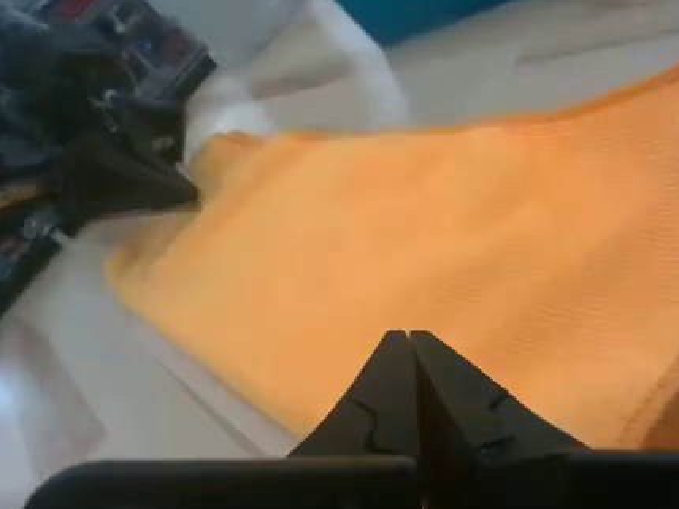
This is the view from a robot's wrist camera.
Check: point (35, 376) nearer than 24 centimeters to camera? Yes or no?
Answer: no
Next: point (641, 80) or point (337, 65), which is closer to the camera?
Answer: point (641, 80)
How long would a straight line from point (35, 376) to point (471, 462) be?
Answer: 42.7 centimeters
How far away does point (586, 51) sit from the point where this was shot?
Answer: 20.6 centimeters
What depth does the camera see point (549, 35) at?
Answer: 23.0 centimeters
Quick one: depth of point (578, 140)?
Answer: 16.9 centimeters
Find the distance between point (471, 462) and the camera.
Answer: 6.1 centimeters
